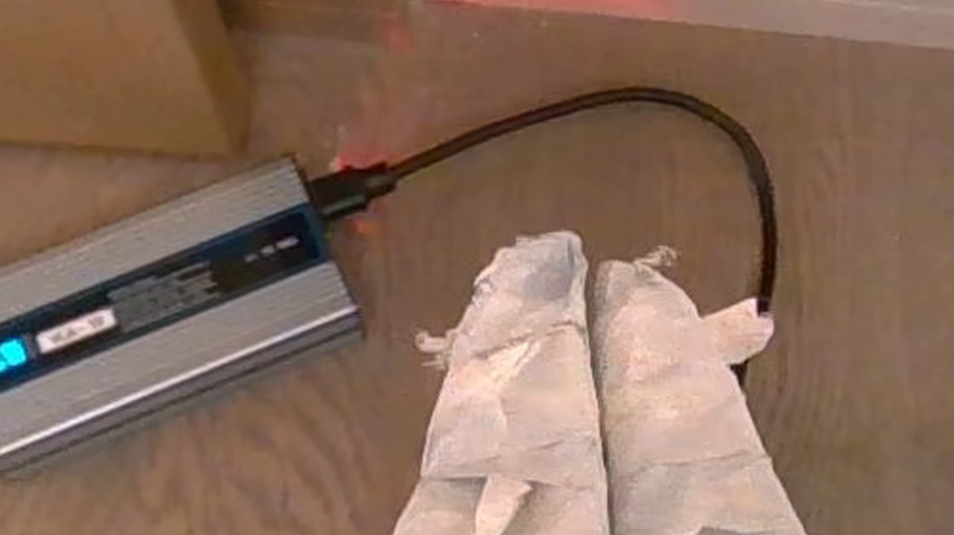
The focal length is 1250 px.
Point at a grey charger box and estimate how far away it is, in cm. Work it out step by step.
Location: (189, 297)
Opposite edges: (105, 228), (175, 407)
Size in pixels = √((175 - 105)² + (407 - 228)²) = 192 px
Real size ≈ 11.3 cm
Depth = focal length × real size / size in pixels = 1250 × 11.3 / 192 = 73.6 cm
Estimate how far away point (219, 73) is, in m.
0.710
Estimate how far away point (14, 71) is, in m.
0.686
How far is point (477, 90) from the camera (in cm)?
81.0
